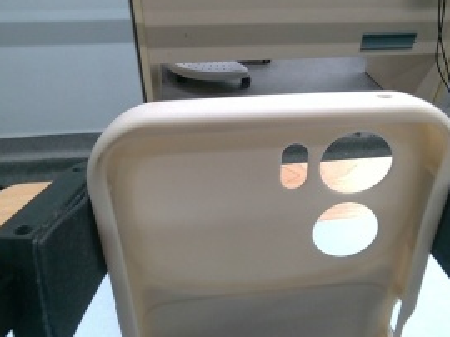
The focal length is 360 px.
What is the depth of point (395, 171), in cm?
8.7
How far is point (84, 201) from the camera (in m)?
0.076
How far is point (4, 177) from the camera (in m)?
1.288
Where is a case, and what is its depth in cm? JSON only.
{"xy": [230, 286], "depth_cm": 9.7}
